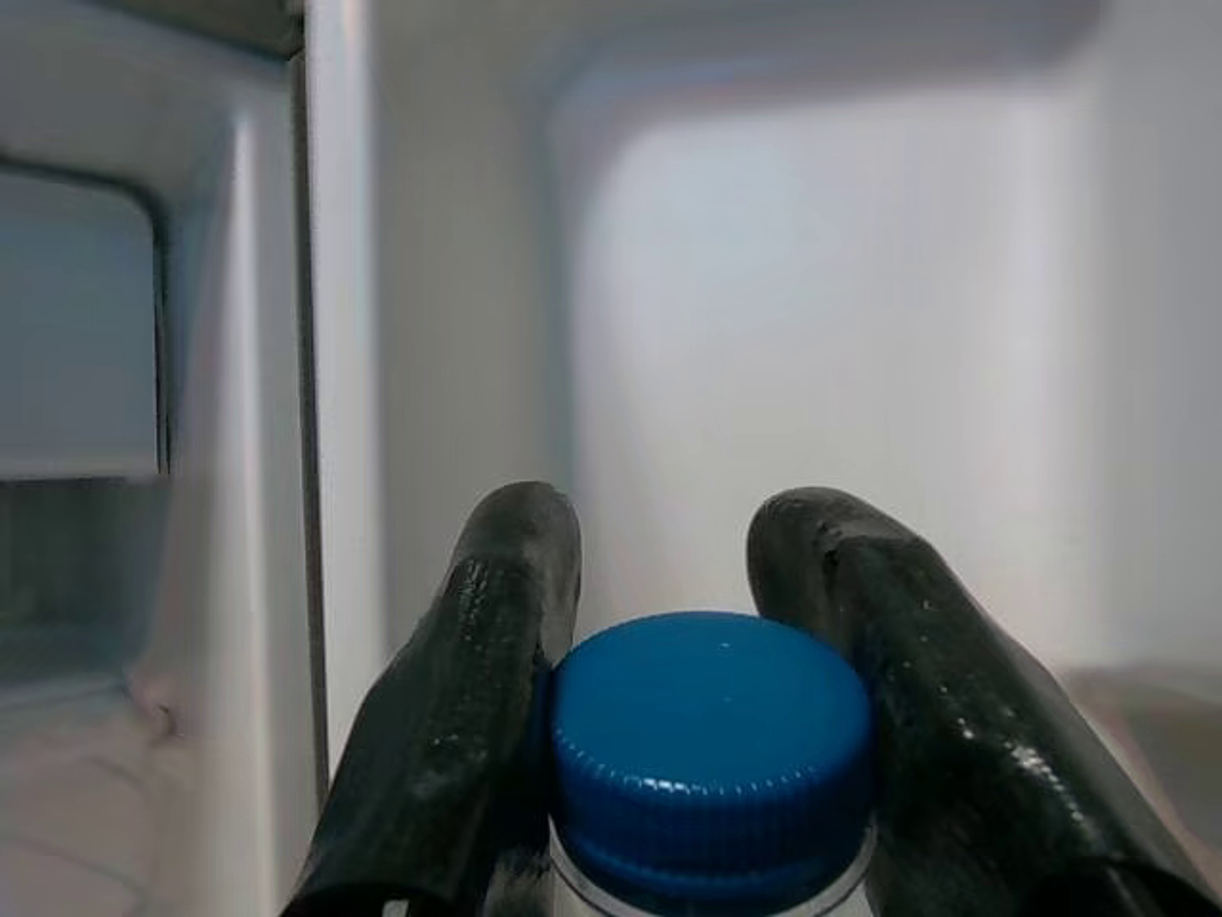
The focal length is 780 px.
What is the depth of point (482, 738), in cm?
5.6
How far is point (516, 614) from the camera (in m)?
0.069
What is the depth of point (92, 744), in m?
0.268
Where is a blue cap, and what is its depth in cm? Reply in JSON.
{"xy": [713, 763], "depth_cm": 5.8}
